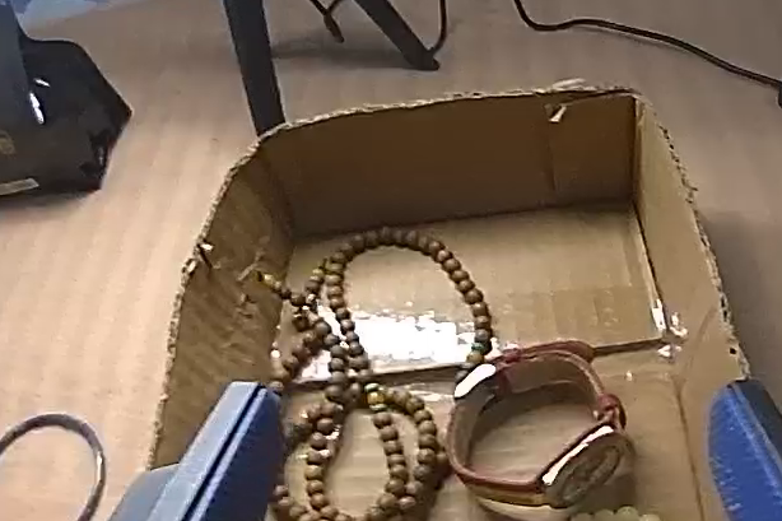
What's the grasp width for the watch? (Unit: cm) Return JSON. -> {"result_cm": 6.1}
Which one is closer to the lens, the watch or the cardboard box, in this image? Return JSON. -> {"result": "watch"}
Say how far the watch @ column 529, row 368 is from the cardboard box @ column 558, row 196. (Unit: cm) Return JSON. -> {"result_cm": 9.0}
